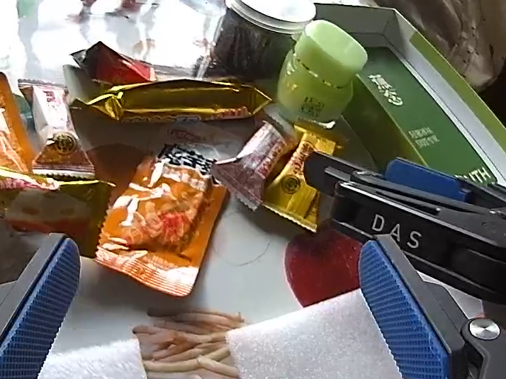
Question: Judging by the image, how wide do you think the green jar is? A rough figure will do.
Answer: My estimate is 50 mm.

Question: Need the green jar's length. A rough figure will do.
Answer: Around 71 mm long.

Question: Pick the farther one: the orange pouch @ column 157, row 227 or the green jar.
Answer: My answer is the green jar.

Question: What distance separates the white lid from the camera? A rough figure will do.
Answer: It's about 311 mm away.

